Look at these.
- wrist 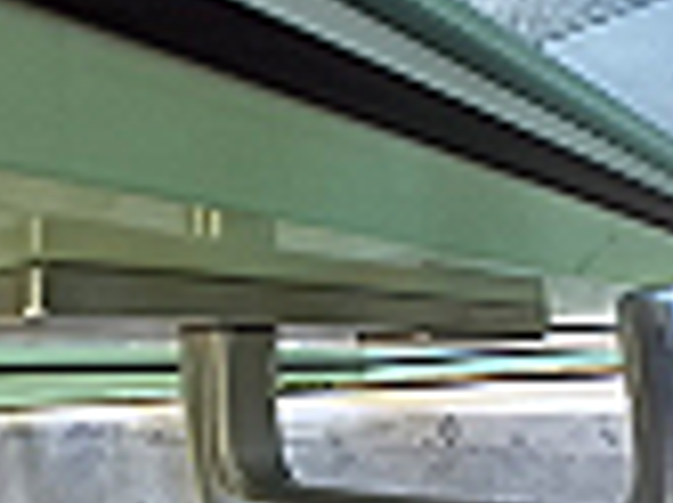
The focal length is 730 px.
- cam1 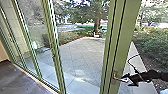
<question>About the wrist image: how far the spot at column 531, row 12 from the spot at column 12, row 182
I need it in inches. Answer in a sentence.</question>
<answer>The distance separating the spot at column 531, row 12 and the spot at column 12, row 182 is roughly 53.7 inches.</answer>
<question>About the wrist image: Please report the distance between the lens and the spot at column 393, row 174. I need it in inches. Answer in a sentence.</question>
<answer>Judging by eye, the spot at column 393, row 174 is 5.3 inches from the camera.</answer>
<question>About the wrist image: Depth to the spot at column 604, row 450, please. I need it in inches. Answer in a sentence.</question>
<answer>The distance between the lens and the spot at column 604, row 450 is 48.8 inches.</answer>
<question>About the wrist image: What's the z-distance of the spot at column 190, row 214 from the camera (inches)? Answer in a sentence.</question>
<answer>The estimated depth of the spot at column 190, row 214 from the camera is 5.1 inches.</answer>
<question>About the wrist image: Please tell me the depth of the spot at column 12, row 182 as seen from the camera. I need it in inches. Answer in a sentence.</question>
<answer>Seen from the camera, the spot at column 12, row 182 lies at a depth of 4.2 inches.</answer>
